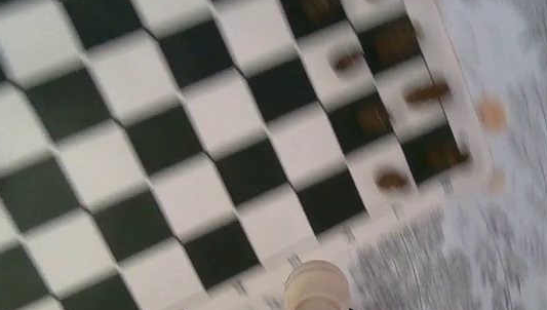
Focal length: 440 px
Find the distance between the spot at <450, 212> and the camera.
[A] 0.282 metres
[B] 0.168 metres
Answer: [A]
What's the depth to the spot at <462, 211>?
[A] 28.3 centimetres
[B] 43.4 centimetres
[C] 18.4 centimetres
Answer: [A]
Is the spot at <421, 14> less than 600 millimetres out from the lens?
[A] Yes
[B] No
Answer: [A]
